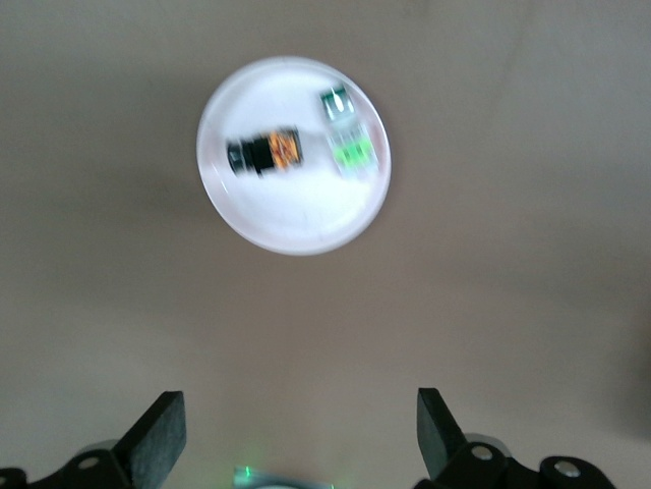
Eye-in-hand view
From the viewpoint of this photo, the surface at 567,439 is 21 inches away.
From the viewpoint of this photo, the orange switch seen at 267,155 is 14 inches away.
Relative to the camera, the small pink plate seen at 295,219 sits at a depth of 16 inches.
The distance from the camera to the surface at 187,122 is 15 inches.
